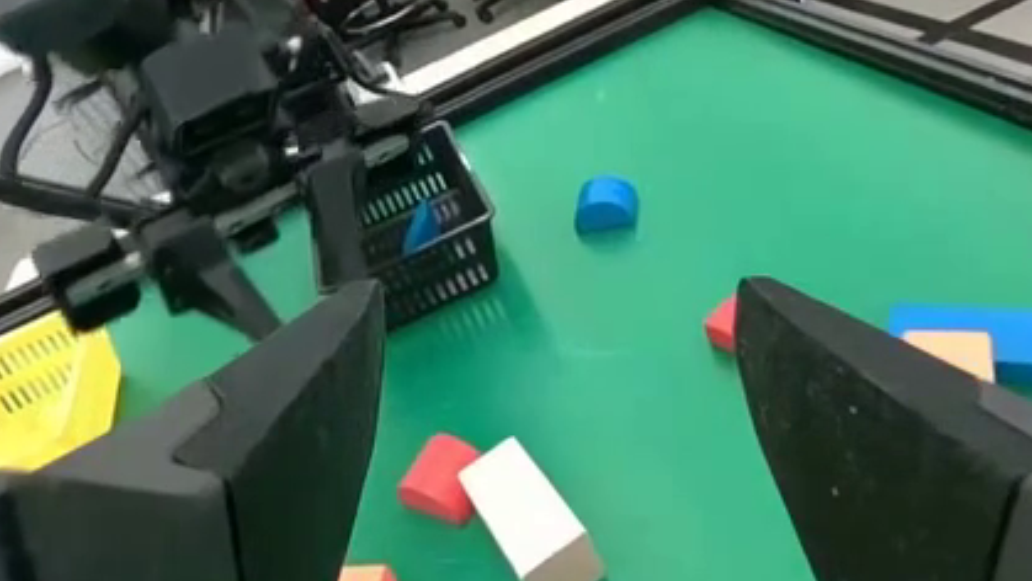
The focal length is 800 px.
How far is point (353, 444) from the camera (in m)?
0.088
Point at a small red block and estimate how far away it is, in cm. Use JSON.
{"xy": [429, 488], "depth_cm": 34.4}
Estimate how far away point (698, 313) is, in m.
0.394
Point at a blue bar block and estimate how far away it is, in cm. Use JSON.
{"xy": [1025, 328], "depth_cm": 30.1}
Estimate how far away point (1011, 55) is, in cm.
181.7
